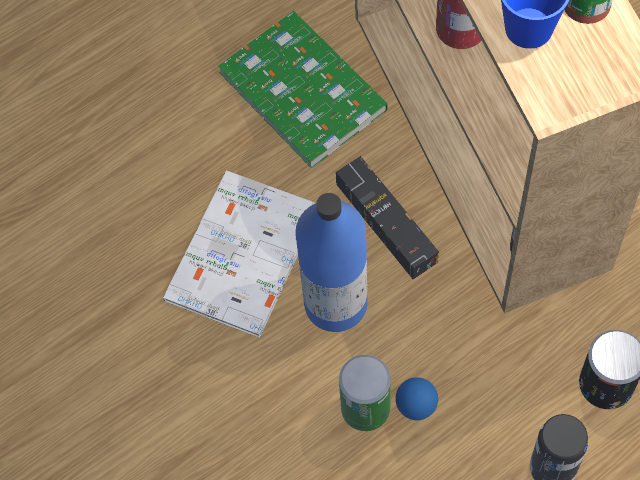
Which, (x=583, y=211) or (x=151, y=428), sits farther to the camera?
(x=151, y=428)

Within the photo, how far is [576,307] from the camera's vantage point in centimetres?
208.4

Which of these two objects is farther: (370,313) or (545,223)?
(370,313)

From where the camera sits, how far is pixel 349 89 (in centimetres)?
221.8

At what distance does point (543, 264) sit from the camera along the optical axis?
1.976 m

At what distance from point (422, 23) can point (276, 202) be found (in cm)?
34.6

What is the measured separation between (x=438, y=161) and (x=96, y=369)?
56.6 cm

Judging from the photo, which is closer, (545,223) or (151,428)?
(545,223)

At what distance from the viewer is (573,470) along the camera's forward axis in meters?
1.907

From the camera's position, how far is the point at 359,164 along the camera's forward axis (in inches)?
84.37

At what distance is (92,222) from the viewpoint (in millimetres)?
2166

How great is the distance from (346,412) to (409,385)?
9.0 cm

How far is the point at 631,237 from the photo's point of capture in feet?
6.973

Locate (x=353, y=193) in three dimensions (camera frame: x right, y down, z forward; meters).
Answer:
(0.047, -0.065, 2.124)

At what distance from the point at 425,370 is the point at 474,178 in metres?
0.296

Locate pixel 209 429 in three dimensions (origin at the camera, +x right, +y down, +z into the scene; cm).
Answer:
(-14.8, 25.4, 203.1)

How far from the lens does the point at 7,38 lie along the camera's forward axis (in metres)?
2.301
